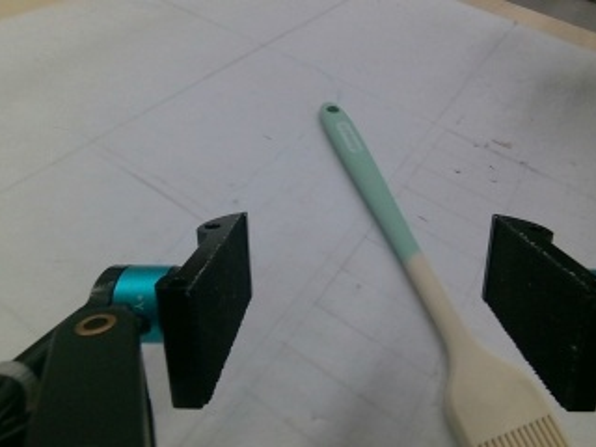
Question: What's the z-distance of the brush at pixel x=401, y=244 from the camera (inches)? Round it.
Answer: Approximately 7 in.

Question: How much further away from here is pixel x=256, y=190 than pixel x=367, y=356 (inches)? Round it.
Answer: Approximately 2 in.

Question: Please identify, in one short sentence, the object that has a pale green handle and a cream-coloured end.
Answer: It is a kitchen brush, such as one used for basting.

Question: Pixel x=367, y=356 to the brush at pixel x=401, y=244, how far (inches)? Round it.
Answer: Approximately 2 in.

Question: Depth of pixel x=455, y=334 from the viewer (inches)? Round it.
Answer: Approximately 6 in.

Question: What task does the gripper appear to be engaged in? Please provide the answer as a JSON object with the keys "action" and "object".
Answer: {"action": "reaching to pick up", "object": "brush"}

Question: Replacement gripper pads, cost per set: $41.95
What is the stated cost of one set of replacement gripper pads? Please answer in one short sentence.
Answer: One set of replacement gripper pads costs $41.95.

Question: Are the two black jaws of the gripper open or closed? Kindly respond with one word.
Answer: Open

